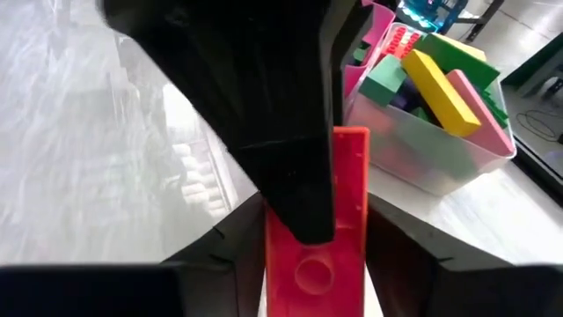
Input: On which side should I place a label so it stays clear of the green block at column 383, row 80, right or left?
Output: left
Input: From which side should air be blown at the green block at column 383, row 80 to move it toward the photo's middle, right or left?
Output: right
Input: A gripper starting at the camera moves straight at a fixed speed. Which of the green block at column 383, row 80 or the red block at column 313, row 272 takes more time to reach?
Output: the green block
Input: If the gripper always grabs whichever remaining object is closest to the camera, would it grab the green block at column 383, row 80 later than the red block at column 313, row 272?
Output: yes
